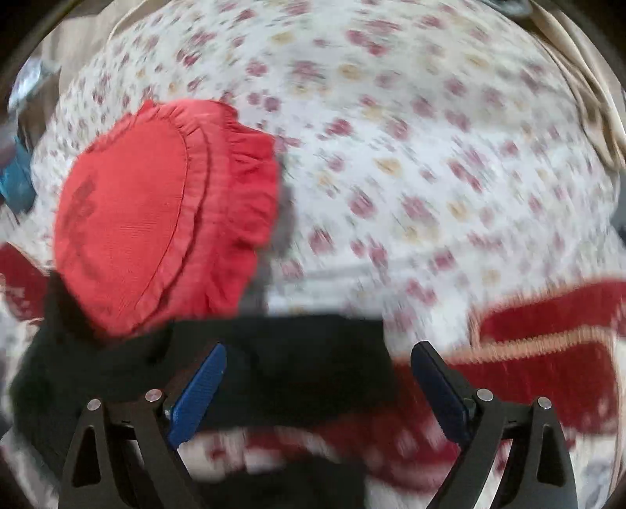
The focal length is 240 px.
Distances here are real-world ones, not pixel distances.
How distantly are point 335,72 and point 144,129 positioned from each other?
231 mm

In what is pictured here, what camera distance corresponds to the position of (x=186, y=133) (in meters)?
0.17

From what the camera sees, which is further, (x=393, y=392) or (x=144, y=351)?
(x=393, y=392)

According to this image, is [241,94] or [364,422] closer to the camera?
[364,422]

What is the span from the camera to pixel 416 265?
0.27 metres

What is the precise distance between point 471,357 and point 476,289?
0.329ft

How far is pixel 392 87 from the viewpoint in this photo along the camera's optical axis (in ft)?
0.72

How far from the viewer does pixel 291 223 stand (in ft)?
0.88

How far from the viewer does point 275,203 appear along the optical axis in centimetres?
21.2

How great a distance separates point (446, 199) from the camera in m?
0.25

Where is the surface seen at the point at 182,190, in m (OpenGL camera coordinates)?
(-0.120, 0.078, -0.184)

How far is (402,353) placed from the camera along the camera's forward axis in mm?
265

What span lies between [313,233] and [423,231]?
0.429 ft

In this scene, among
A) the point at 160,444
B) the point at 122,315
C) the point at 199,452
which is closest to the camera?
the point at 160,444

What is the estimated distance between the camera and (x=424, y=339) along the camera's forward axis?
290mm

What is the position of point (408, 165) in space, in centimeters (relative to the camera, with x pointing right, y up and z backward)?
(11.4, 13.6, -25.7)

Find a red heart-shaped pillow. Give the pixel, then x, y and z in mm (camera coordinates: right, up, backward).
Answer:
(149, 219), at (-156, 54, -184)

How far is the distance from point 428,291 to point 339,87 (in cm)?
28.3
